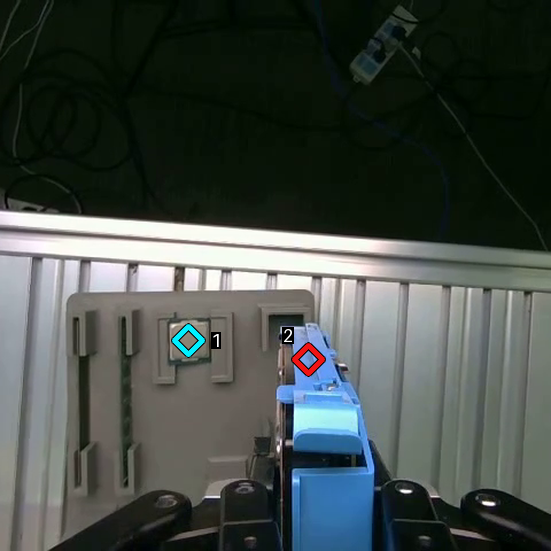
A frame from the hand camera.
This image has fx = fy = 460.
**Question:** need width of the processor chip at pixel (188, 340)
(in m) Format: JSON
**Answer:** {"value_m": 0.033}

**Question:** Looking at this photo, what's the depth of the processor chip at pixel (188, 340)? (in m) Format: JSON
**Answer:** {"value_m": 0.377}

